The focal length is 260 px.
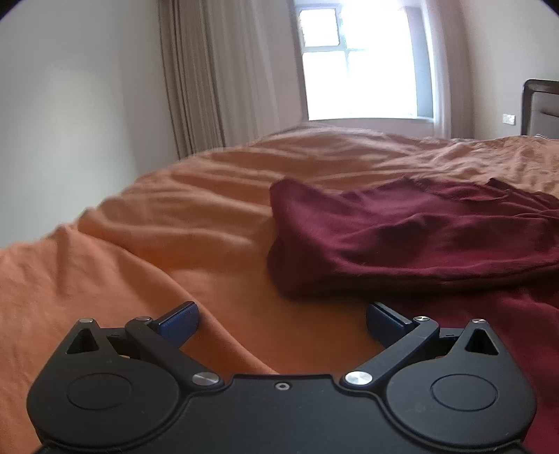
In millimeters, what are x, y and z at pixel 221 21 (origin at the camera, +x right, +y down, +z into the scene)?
(-623, -2218, 1880)

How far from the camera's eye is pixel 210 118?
2418mm

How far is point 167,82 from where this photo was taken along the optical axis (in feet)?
7.185

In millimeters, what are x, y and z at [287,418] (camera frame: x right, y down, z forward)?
(1, 37, 46)

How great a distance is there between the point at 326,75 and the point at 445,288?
3.226 metres

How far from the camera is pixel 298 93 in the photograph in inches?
91.67

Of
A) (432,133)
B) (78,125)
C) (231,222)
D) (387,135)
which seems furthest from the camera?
(432,133)

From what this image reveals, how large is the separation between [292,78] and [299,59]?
0.215 metres

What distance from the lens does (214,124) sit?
96.33 inches

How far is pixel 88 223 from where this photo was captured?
1.047 feet

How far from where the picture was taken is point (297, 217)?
22.5 cm

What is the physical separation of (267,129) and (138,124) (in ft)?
4.057

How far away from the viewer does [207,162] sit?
1.682 feet

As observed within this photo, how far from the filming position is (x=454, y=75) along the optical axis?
6.055 feet

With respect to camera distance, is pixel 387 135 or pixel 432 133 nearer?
pixel 387 135

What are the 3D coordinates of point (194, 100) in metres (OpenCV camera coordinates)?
(-0.922, -1.458, 2.318)

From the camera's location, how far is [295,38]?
6.703ft

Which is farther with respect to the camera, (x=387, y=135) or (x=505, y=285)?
(x=387, y=135)

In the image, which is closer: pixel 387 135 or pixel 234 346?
pixel 234 346

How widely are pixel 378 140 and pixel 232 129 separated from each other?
219.8cm

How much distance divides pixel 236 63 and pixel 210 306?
2.675 meters

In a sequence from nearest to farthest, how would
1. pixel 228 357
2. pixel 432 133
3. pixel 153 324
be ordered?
pixel 153 324 < pixel 228 357 < pixel 432 133

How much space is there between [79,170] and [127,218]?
151.2 centimetres
